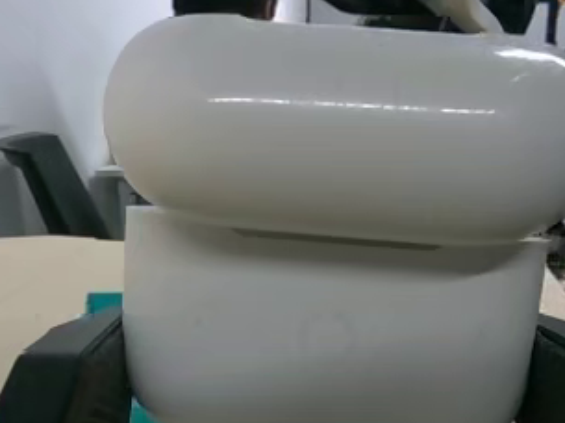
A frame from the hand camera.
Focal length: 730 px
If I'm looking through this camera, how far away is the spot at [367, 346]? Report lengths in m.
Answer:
0.081 meters
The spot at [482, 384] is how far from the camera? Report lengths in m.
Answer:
0.081 meters
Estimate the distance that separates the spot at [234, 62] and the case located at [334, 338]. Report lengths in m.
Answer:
0.032 meters
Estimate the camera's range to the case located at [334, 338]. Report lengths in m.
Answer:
0.082 meters
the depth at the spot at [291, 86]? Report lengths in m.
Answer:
0.076 meters
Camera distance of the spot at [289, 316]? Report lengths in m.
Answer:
0.082 meters
